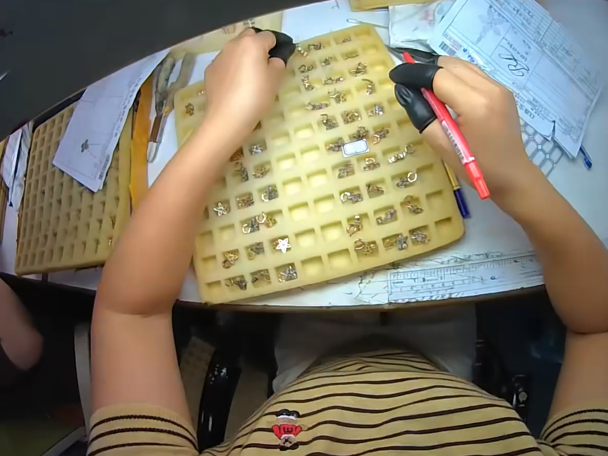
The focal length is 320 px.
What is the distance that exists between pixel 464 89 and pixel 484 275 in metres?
0.174

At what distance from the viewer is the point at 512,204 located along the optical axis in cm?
19.7

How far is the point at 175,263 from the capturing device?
0.257 metres

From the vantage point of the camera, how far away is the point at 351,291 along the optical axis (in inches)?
11.34

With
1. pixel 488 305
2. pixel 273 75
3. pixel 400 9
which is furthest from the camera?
pixel 488 305

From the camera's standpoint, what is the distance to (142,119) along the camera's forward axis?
13.81 inches

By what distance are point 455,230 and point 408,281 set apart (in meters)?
0.064

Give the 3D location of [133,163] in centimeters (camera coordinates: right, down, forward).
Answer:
(-19.9, -7.2, 32.6)

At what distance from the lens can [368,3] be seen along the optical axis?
30.5cm

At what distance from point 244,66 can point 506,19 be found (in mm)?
301

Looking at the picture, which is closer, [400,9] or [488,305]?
[400,9]

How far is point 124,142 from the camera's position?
0.321 meters

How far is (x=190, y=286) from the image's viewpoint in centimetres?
30.9

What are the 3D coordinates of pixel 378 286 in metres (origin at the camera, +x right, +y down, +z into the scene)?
(0.068, 0.054, 0.283)

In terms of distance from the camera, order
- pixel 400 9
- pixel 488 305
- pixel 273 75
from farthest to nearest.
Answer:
pixel 488 305
pixel 400 9
pixel 273 75

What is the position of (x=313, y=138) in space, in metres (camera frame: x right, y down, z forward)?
(0.010, -0.088, 0.304)

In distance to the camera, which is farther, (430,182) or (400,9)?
(400,9)

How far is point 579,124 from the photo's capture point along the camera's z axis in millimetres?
242

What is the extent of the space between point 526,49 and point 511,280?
258 mm

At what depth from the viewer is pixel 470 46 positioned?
27.5 centimetres

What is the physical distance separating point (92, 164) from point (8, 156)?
0.335 metres

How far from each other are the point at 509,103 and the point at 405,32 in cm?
17.9

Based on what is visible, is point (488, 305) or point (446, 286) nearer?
point (446, 286)
